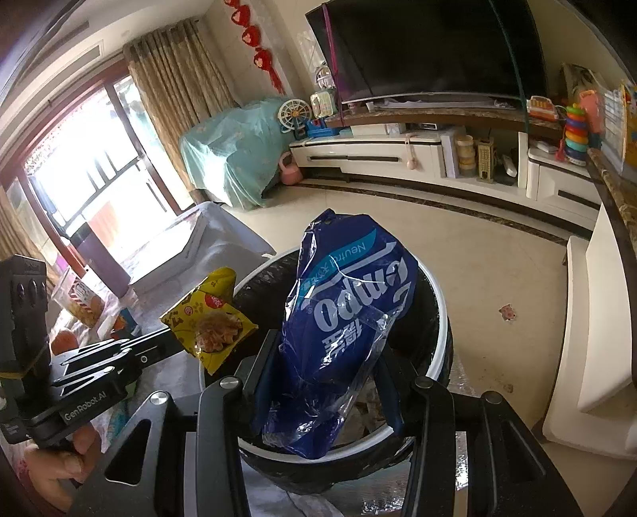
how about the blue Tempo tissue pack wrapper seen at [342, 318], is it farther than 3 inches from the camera yes
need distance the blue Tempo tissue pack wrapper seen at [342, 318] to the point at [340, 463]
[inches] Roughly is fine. 3 inches
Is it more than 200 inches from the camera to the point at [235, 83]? no
